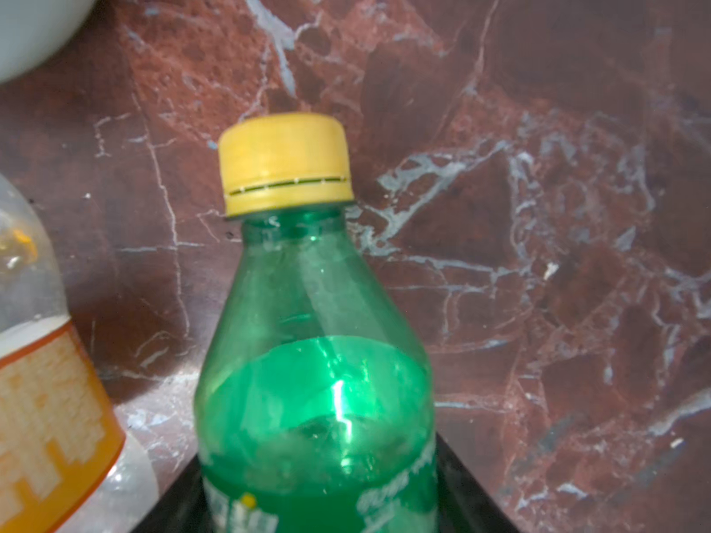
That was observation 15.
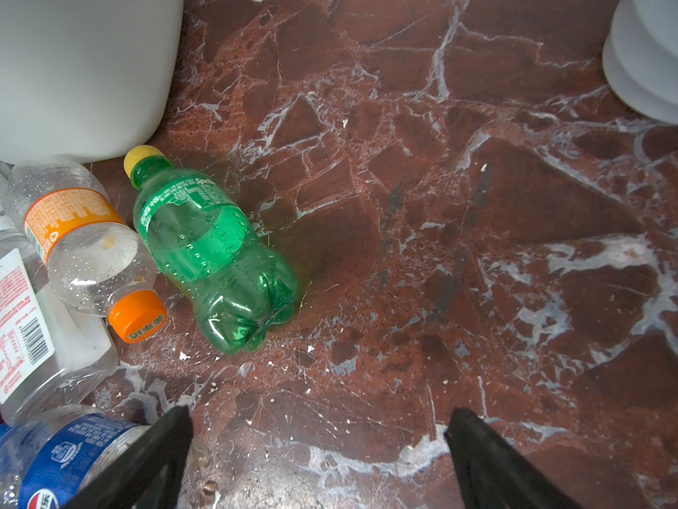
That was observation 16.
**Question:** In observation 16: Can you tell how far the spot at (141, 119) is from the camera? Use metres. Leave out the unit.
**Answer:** 0.223

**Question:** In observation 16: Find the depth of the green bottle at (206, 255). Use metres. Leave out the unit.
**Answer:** 0.154

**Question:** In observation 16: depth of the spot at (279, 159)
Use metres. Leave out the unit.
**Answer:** 0.225

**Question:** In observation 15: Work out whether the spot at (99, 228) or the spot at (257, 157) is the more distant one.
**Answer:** spot at (99, 228)

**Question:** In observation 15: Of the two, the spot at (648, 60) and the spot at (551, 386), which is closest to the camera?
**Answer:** spot at (648, 60)

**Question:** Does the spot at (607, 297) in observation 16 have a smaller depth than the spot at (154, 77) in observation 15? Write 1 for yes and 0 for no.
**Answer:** 0

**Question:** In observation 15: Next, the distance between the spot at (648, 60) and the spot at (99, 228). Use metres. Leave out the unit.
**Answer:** 0.191

